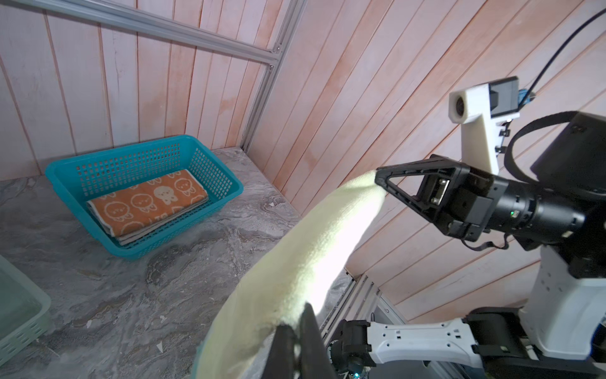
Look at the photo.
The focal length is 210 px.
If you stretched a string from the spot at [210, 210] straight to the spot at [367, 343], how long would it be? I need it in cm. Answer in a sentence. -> It comes to 47.0 cm.
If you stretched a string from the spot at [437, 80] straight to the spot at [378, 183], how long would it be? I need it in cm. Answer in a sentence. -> It comes to 48.6 cm.
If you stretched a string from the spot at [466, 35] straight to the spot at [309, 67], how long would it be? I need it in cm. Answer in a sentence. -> It comes to 42.9 cm.
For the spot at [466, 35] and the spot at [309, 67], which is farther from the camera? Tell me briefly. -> The spot at [309, 67].
